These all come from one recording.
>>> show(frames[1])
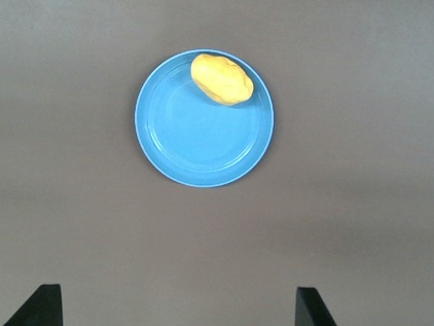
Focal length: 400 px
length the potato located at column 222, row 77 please 8.9 cm
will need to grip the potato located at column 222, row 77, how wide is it 5.9 cm
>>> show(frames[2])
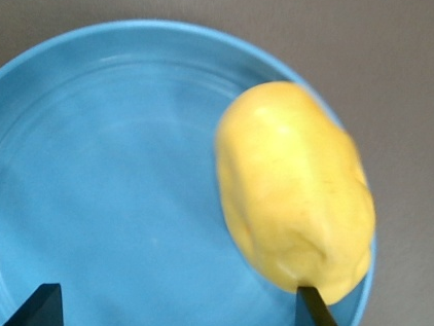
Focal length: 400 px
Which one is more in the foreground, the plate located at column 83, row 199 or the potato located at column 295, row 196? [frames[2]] The potato
